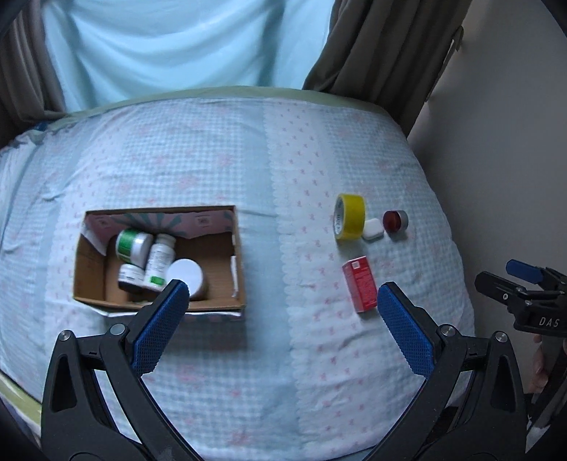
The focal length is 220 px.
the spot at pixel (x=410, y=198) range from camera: 54 cm.
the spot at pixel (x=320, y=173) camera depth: 53 cm.
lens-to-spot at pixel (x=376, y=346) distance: 37 cm.
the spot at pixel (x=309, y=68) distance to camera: 79 cm.
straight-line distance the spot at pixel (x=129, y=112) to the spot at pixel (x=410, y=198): 91 cm.
